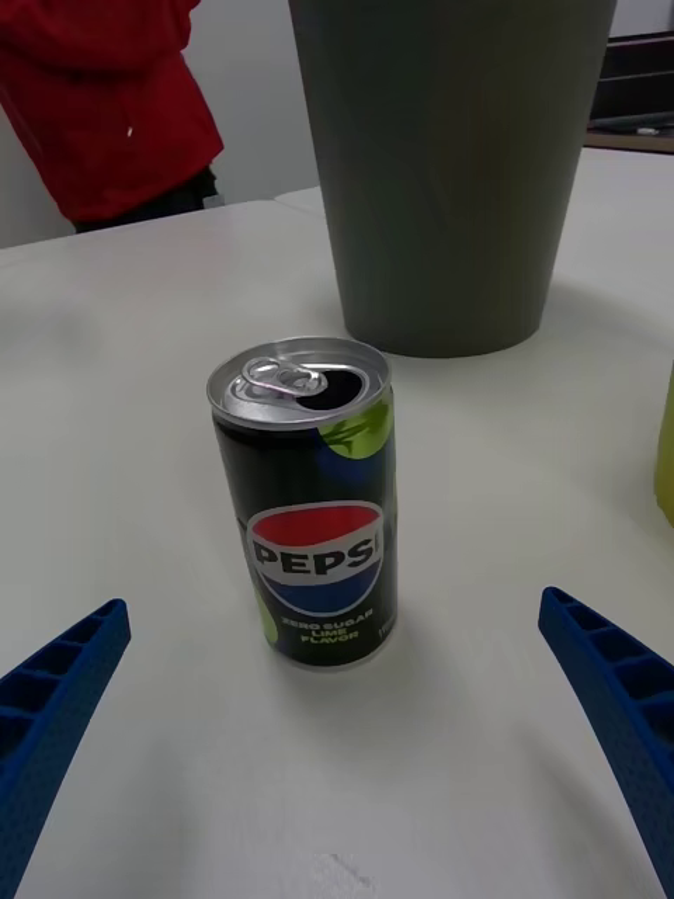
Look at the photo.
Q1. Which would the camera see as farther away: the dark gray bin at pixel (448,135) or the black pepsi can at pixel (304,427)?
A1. Farther: the dark gray bin

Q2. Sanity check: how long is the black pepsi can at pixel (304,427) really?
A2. Approximately 112 mm.

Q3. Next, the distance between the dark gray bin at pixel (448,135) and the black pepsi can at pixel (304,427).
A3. I'd say 239 mm.

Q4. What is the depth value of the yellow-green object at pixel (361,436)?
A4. Around 147 mm.

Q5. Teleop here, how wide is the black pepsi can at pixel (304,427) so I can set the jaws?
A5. Roughly 49 mm.

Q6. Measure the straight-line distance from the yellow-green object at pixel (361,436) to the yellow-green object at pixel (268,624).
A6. Around 85 mm, point to point.

